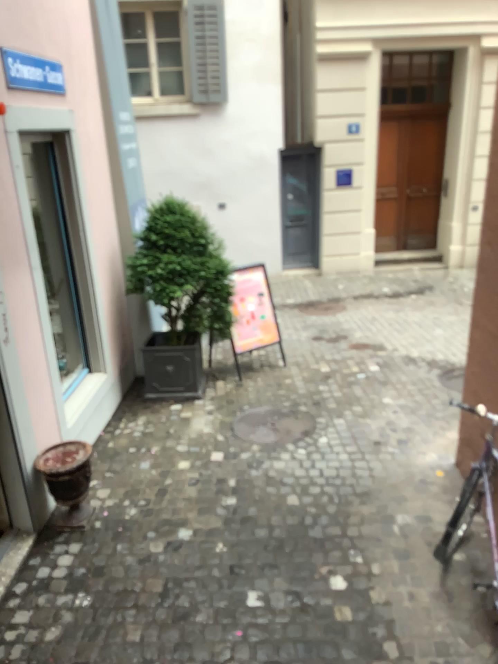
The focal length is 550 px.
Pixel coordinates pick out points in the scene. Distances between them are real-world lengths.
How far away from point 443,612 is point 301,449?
1.66 m

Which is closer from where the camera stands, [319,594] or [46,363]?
[319,594]

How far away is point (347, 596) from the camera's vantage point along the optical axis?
9.38 ft

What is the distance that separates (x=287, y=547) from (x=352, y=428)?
150 cm

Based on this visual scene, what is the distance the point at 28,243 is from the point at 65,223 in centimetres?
110

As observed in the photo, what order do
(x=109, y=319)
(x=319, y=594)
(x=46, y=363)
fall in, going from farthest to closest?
(x=109, y=319), (x=46, y=363), (x=319, y=594)

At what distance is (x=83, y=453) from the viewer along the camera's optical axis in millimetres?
3451

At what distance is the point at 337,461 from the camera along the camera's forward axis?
4.03 m

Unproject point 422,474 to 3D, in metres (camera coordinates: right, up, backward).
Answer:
(1.22, -1.05, -3.82)

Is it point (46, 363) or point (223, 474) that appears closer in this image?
point (46, 363)

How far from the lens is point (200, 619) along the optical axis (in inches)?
110

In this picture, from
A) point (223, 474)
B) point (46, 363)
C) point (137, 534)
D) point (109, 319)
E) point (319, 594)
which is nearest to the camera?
point (319, 594)

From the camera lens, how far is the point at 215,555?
10.5 ft

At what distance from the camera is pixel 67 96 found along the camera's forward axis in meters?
4.11

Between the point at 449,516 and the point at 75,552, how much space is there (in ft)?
7.42

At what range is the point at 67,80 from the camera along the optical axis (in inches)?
161

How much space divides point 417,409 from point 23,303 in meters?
3.31

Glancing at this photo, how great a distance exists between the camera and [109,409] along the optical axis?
4863 mm

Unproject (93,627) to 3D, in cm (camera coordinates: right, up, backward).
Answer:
(-78, -153, -276)

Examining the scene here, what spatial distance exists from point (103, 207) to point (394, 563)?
3.66 meters

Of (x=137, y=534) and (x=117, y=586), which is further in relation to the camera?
(x=137, y=534)

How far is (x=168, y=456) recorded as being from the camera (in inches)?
167

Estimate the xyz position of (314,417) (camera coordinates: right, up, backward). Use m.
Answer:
(0.57, -0.80, -4.72)
